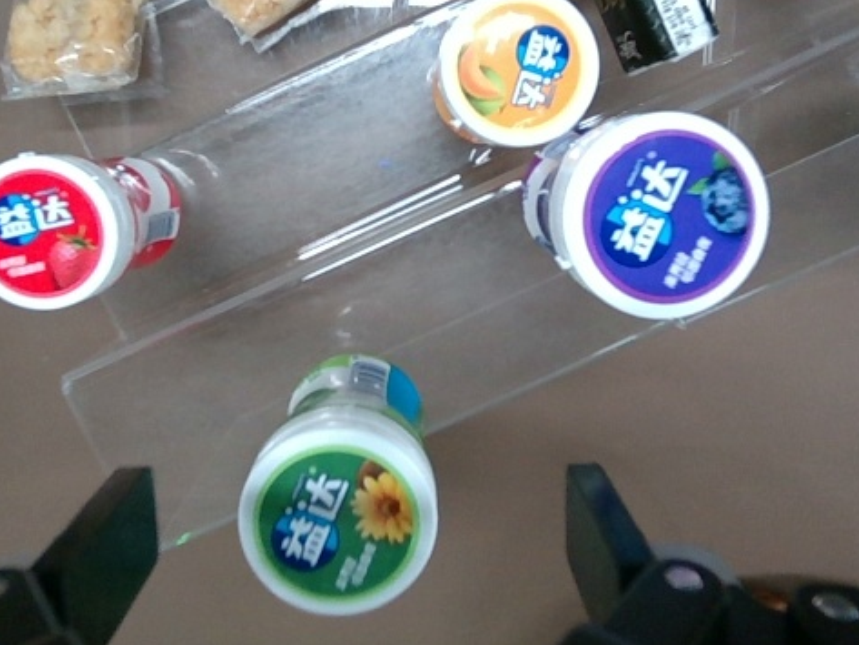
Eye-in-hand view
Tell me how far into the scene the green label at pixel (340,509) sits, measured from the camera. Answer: 7.4in
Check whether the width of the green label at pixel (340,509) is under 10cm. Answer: yes
